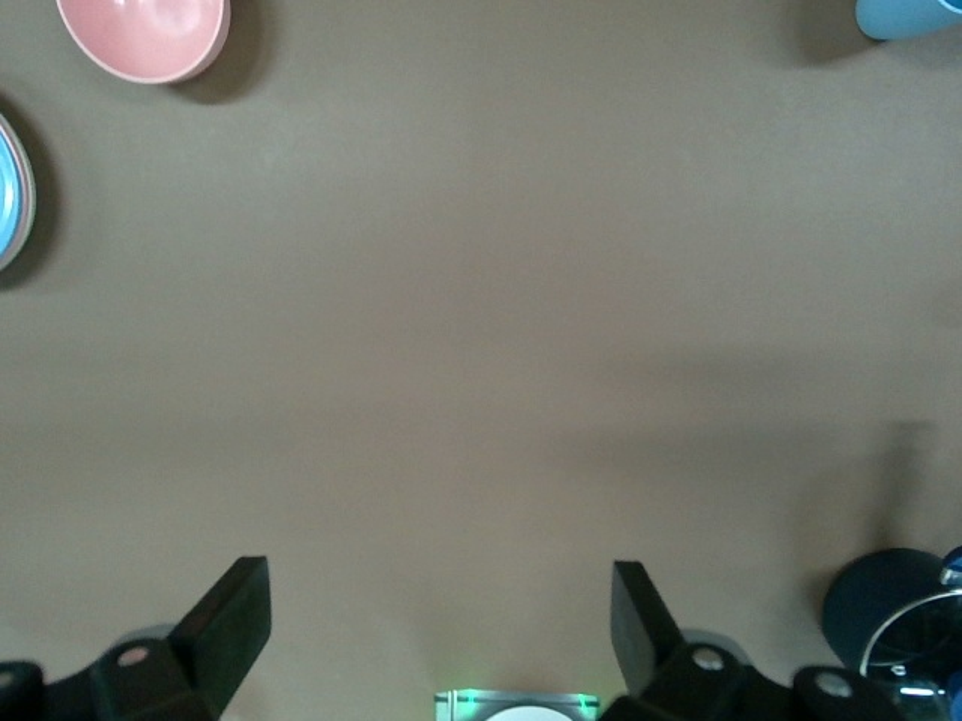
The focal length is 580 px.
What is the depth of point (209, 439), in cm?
61.0
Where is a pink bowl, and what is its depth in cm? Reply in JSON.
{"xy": [145, 41], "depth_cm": 50.4}
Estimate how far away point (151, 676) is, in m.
0.10
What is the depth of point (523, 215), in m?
0.55
